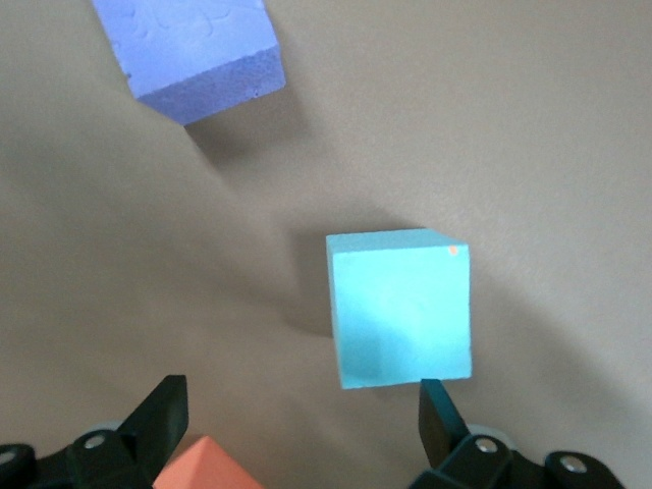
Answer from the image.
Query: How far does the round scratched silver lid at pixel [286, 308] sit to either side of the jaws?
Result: Not in the image
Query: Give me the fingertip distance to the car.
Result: Not found
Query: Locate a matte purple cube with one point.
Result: [194, 53]
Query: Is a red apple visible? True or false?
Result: False
